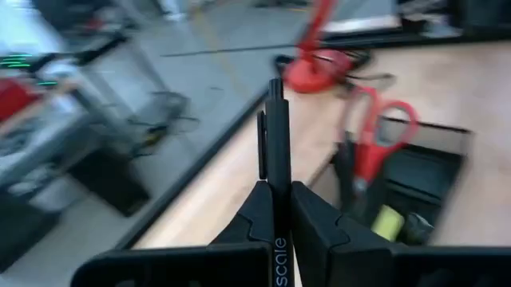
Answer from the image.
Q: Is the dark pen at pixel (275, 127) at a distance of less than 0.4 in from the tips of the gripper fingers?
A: No.
